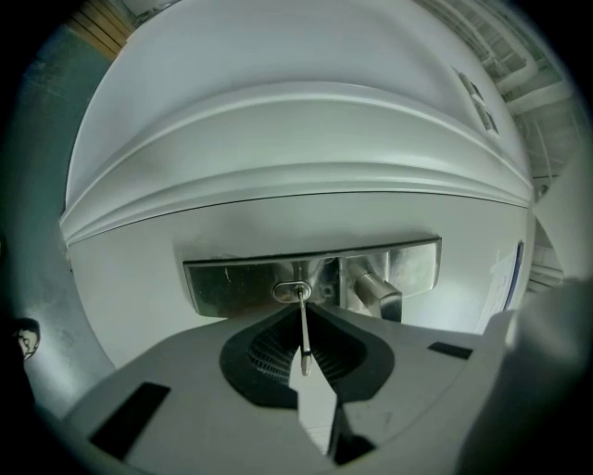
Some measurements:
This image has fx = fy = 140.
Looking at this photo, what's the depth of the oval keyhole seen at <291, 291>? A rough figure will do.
5 in

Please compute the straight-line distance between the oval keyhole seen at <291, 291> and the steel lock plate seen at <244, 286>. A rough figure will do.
2 in

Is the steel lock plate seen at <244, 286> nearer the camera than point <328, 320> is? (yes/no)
no

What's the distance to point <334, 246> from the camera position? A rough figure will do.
5 in

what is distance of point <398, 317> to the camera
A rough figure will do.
3 in

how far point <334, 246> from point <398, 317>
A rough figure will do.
3 in

